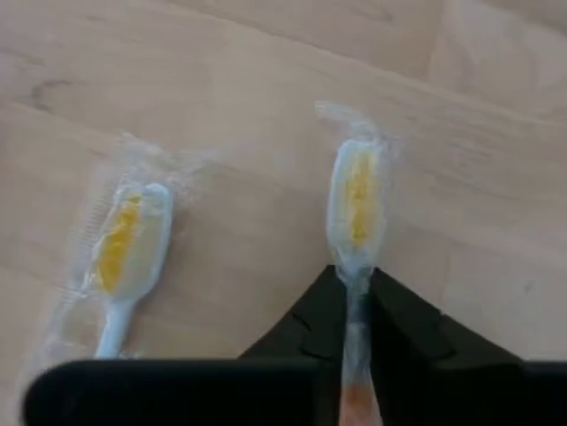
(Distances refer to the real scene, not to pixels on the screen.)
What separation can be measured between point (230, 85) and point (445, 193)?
6.9cm

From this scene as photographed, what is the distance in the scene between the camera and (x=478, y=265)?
10.6 cm

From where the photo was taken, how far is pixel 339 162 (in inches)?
4.25

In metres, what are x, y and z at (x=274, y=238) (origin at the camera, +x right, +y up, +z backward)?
(-0.002, -0.007, -0.105)

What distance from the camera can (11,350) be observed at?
0.324 feet

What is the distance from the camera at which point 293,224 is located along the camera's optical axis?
10.5 cm

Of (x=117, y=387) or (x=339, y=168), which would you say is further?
(x=339, y=168)

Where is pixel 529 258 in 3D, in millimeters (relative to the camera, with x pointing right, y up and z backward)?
(73, -13, -107)

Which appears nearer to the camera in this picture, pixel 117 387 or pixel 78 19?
pixel 117 387

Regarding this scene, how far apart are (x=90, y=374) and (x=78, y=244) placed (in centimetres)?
7.5

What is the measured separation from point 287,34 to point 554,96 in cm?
8.5

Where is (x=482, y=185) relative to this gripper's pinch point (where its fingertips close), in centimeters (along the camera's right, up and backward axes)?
(4.0, 2.7, -0.1)

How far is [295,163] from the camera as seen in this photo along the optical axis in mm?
107

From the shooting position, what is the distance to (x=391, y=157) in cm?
10.9

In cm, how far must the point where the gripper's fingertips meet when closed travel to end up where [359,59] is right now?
6.5

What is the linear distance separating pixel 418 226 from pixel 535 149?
4.5 cm

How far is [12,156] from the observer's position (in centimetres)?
10.4

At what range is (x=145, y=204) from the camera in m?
0.104

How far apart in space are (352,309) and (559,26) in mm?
113

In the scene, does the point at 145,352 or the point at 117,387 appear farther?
the point at 145,352

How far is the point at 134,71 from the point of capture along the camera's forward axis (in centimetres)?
10.9

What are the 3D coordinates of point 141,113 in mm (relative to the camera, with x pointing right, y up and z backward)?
(-39, 27, -107)

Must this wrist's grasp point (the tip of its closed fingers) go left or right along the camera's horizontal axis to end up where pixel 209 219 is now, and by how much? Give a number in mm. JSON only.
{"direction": "left", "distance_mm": 39}

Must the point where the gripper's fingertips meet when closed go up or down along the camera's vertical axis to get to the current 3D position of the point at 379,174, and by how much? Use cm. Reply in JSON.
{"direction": "up", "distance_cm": 3.0}

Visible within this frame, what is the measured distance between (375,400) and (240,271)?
1.95 inches
